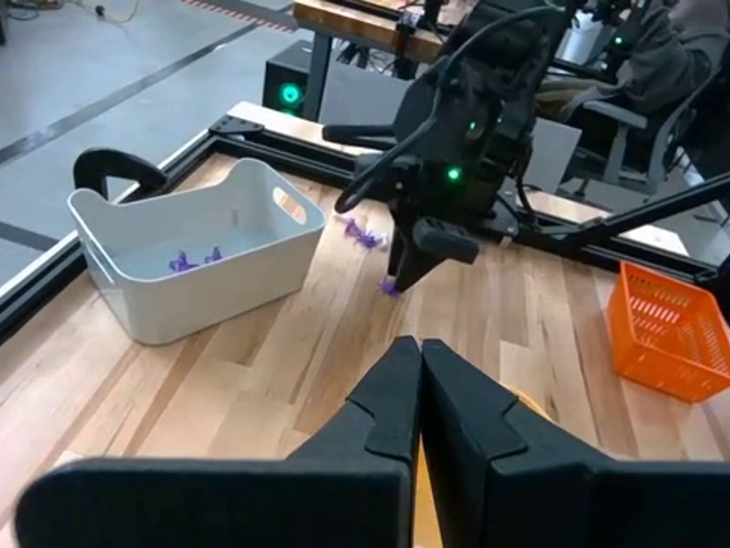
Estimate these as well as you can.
Q: If I'm looking through this camera, how far away is the point at x=558, y=436? I need it in centimetres.
A: 6.3
Q: what depth is the point at x=160, y=171 at
I need it in centimetres.
A: 55.8
Q: What is the distance between the camera and the point at x=689, y=235? I need it in centimetres.
A: 279.5
Q: In this picture, how far from the camera is the point at x=174, y=411? I need it in centimetres.
A: 37.4
Q: Is the point at x=17, y=398 or the point at x=0, y=509 the nearer one?
A: point at x=0, y=509
